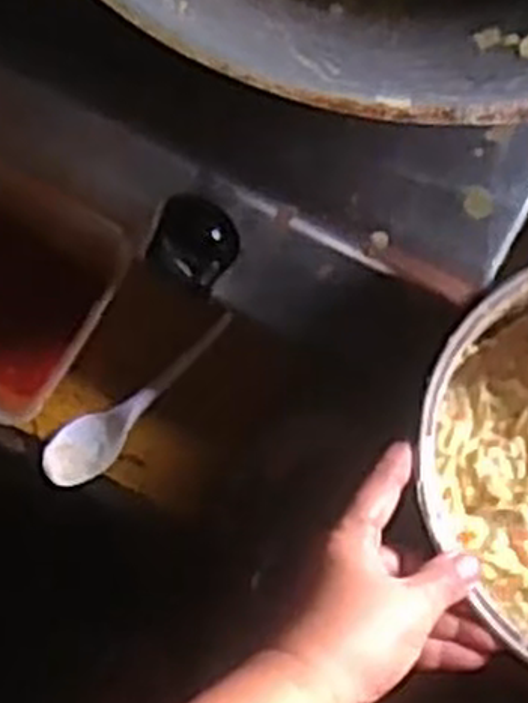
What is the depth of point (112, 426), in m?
0.622
